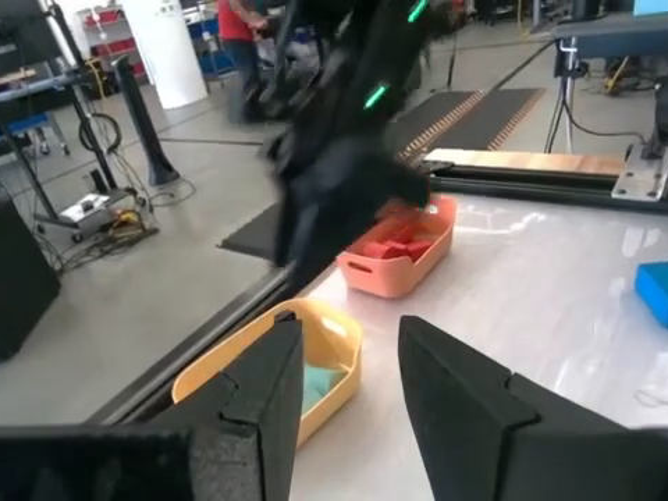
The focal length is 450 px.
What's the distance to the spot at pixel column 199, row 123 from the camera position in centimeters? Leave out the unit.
491
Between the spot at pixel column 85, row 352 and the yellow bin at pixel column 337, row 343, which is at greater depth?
spot at pixel column 85, row 352
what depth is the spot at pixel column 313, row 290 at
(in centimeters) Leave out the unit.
55
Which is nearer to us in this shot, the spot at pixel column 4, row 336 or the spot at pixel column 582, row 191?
spot at pixel column 582, row 191
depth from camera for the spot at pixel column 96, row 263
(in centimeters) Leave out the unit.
264
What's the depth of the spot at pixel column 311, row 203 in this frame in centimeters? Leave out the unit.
26
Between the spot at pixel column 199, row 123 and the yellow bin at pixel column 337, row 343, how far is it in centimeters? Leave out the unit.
496
